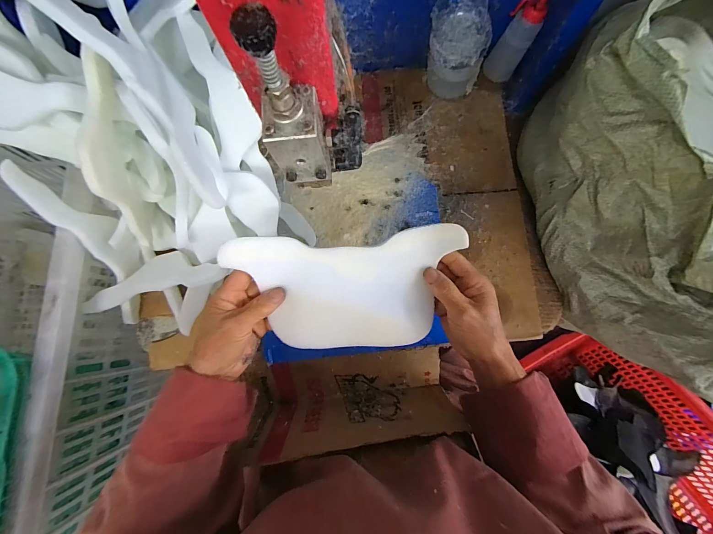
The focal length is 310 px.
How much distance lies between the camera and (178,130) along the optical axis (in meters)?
0.325

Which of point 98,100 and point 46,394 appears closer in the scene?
point 98,100

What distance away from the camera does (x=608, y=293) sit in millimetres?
424

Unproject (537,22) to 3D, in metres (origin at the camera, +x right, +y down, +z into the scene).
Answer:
(0.266, -0.360, 0.451)

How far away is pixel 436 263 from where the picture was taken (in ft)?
1.157

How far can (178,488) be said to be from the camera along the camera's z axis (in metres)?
0.300

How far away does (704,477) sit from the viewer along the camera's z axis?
2.373 feet

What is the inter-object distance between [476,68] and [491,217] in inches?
9.26

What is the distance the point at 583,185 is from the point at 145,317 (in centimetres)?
67.2

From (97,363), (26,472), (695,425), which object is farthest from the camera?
(695,425)

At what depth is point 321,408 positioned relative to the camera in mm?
482

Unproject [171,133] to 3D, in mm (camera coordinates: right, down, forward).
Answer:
(-193, -140, 321)

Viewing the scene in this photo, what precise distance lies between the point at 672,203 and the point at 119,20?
62.5 cm

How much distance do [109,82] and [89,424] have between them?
0.463 meters

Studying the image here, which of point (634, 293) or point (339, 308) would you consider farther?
point (634, 293)

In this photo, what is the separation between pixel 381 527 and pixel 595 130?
0.454 metres

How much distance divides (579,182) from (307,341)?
0.399 metres

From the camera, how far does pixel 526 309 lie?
18.65 inches

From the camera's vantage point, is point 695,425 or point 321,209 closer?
point 321,209

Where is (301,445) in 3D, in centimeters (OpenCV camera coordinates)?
(-7.1, 23.1, 39.6)

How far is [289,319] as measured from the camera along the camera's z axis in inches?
13.97

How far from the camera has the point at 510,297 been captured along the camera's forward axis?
18.75 inches

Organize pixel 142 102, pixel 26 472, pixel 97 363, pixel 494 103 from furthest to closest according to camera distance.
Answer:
pixel 494 103 → pixel 97 363 → pixel 26 472 → pixel 142 102
